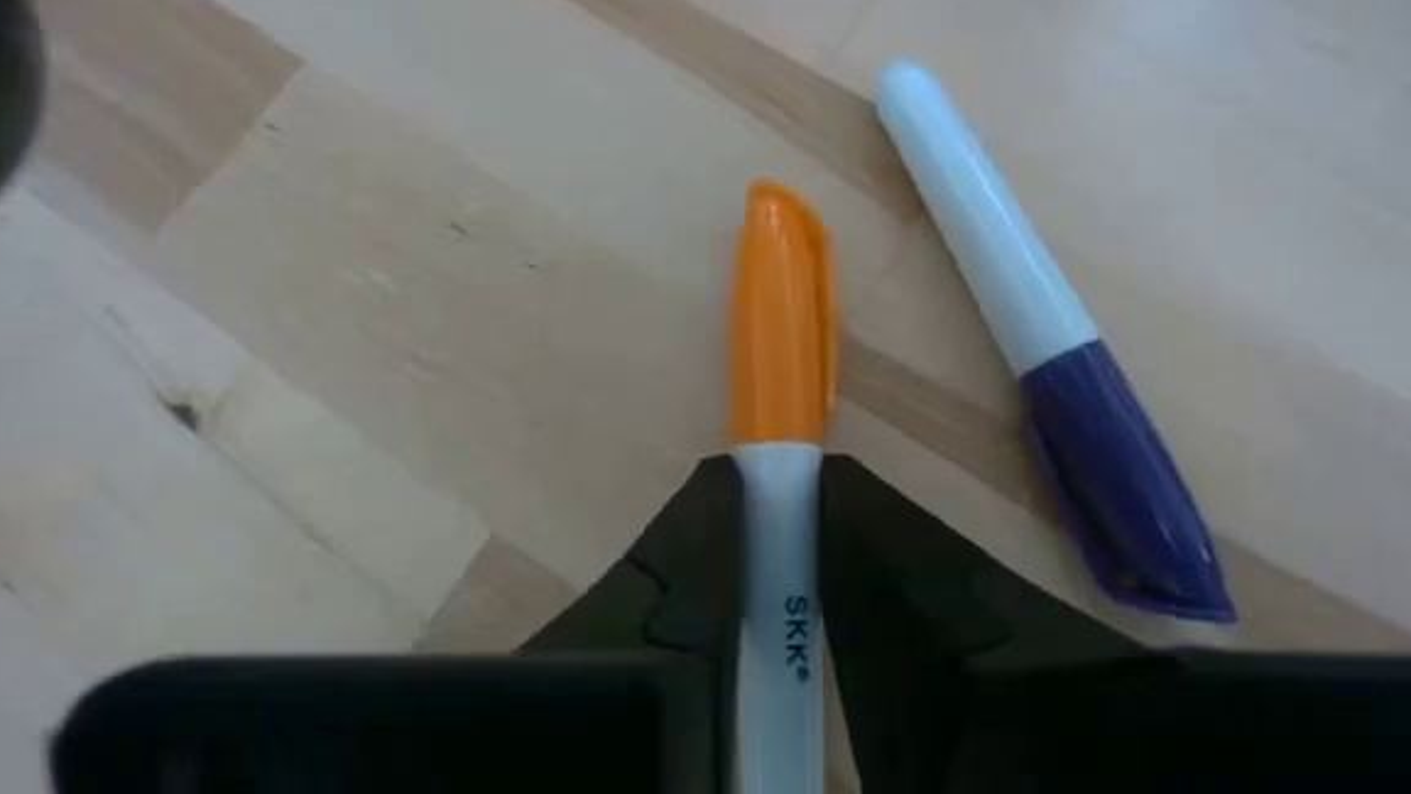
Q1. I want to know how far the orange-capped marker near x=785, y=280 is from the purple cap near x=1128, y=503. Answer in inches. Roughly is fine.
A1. 2

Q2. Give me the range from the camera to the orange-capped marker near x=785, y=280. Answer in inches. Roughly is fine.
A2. 4

